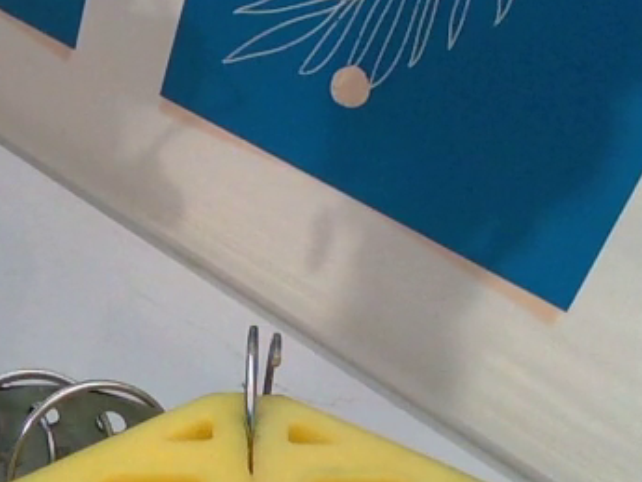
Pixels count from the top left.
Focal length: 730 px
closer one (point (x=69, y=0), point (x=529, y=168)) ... point (x=529, y=168)
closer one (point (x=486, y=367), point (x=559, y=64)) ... point (x=559, y=64)
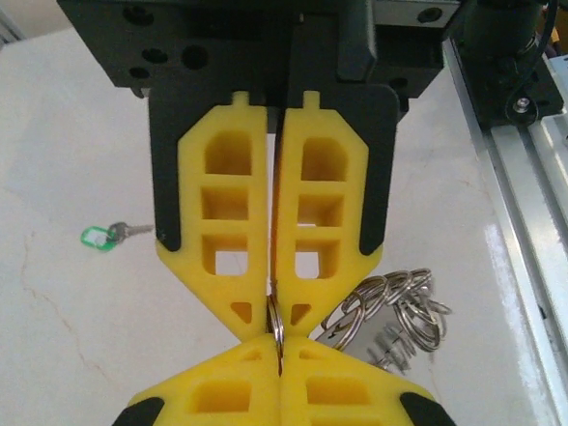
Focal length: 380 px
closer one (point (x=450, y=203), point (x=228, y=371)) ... point (x=228, y=371)
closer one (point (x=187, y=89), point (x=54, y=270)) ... point (x=187, y=89)
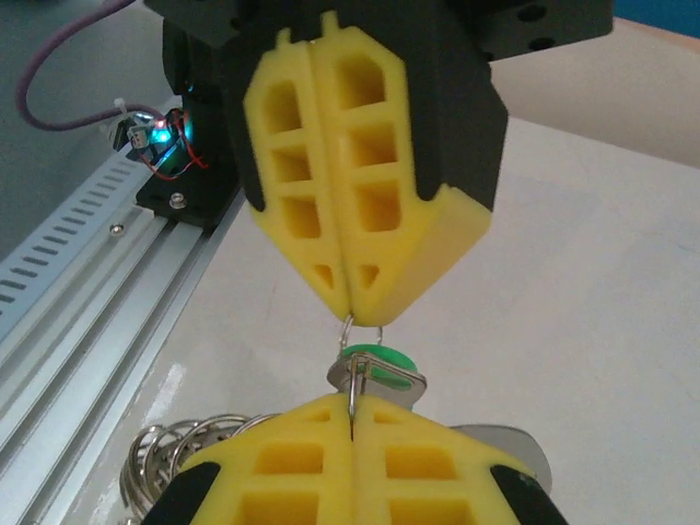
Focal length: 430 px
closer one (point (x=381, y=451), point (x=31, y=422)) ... point (x=381, y=451)
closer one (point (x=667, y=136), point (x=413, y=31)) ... point (x=413, y=31)
